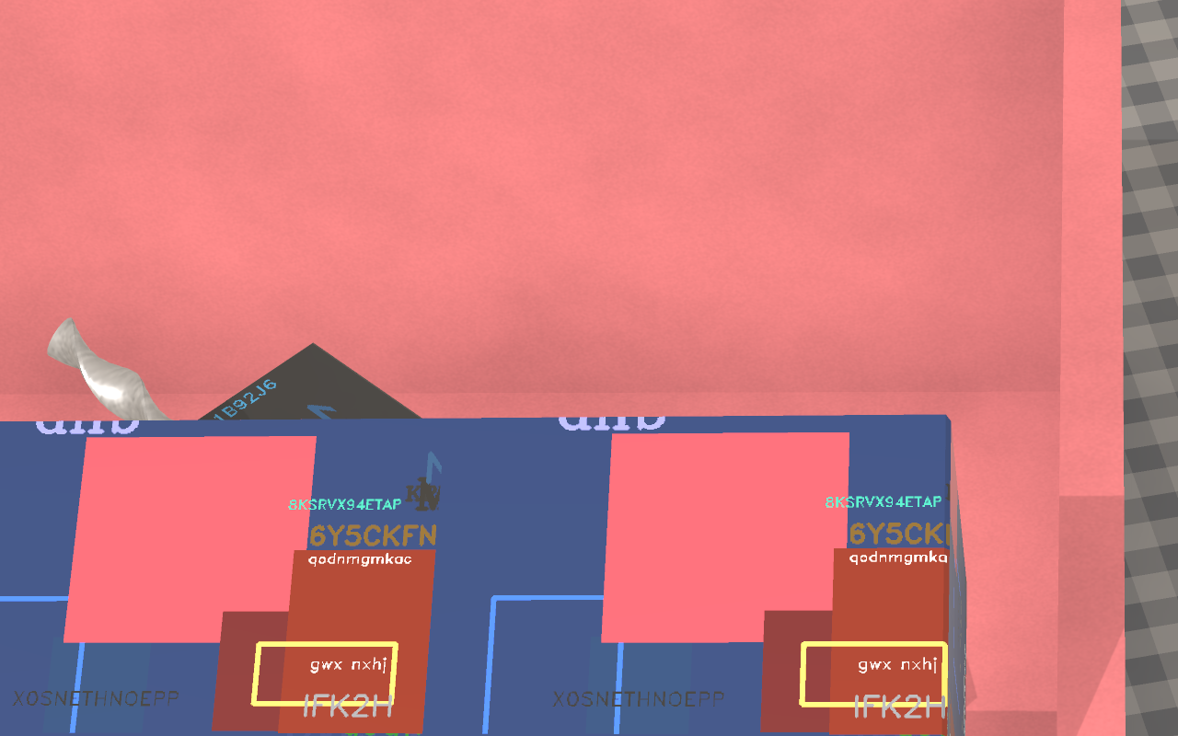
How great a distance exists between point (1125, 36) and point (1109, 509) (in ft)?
0.98

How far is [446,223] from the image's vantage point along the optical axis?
2.791 feet

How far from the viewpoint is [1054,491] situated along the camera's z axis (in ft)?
2.77

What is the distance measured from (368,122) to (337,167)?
0.046 ft

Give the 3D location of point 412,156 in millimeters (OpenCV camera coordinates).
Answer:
(-35, -43, 839)

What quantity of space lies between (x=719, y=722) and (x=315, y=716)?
0.06 metres

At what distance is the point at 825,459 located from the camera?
25.31 inches

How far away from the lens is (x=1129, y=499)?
0.85 m

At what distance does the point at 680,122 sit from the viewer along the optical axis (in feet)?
2.71

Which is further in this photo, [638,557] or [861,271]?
[861,271]

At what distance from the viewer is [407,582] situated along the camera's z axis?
642 mm

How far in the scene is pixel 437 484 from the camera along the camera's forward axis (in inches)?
25.55

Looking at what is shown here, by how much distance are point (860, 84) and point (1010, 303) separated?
0.06m

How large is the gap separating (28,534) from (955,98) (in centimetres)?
24.1

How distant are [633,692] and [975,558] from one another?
0.711 ft

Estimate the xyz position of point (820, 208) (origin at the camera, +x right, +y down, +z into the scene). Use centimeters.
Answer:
(4.7, -3.2, 83.9)

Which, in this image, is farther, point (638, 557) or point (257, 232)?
point (257, 232)

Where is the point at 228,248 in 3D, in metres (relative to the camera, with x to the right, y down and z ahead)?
(-0.074, -0.025, 0.861)

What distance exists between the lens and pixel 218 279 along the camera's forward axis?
0.87m

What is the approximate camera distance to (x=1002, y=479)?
850 mm
